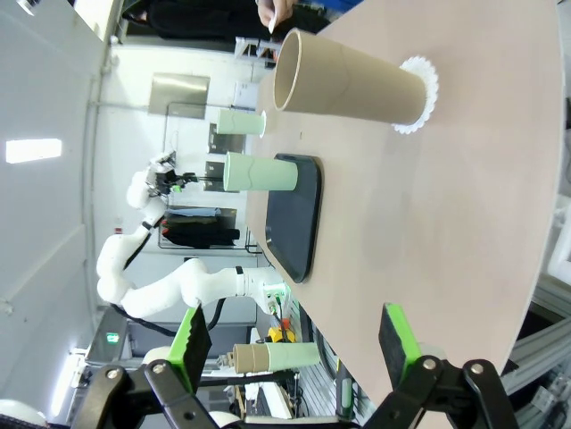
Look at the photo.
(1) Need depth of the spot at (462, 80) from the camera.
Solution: About 0.272 m.
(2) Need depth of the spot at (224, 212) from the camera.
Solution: About 4.511 m.
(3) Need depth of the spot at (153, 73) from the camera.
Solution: About 3.840 m.
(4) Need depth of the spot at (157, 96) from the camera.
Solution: About 3.913 m.
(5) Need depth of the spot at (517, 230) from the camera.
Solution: About 0.217 m.
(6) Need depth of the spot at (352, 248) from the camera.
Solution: About 0.482 m.
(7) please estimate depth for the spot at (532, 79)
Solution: About 0.192 m.
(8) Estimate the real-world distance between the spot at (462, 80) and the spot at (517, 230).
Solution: About 0.159 m.
